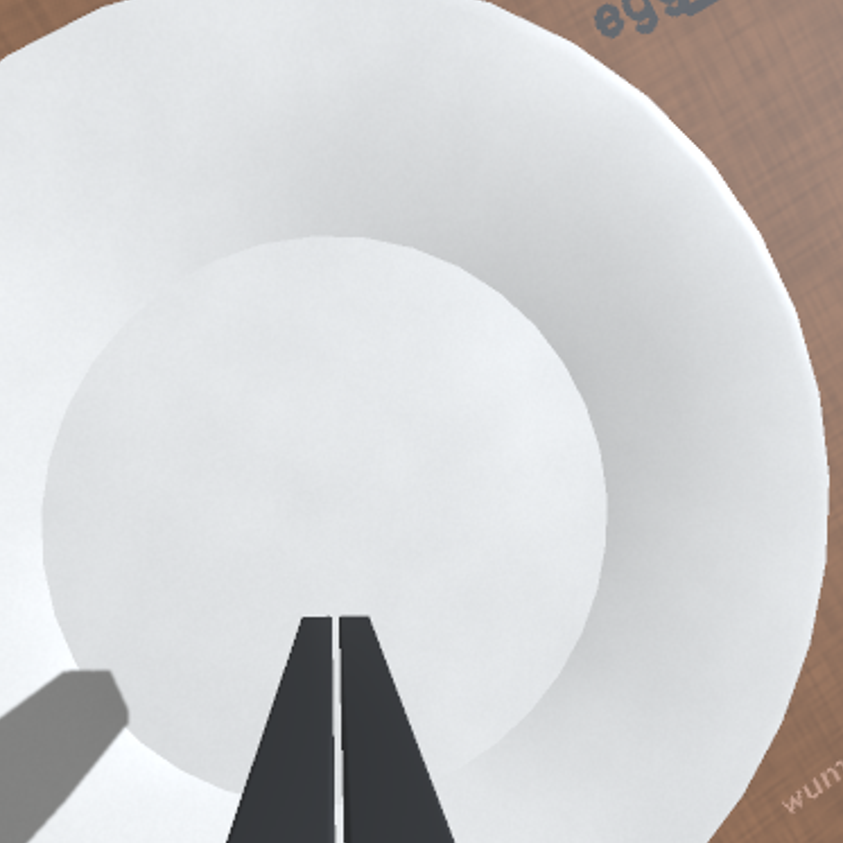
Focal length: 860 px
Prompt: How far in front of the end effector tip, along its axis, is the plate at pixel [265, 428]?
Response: 4.6 cm

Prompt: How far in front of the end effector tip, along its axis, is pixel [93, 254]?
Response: 4.6 cm

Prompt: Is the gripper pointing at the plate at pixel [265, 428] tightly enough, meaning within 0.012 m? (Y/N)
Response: N

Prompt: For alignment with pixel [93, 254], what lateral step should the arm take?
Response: 4.2 cm to the left

